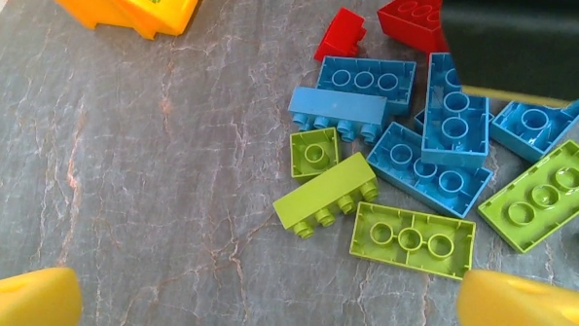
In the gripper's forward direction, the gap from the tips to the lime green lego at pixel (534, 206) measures 10.8 centimetres.
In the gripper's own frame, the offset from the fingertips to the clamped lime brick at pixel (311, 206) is 2.7 centimetres to the right, 6.3 centimetres down and 12.5 centimetres forward.
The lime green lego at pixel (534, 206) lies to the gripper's right.
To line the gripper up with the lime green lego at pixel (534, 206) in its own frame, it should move 14.8 centimetres to the right and 5.1 centimetres down.
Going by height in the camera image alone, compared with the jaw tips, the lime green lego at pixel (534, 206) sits higher.
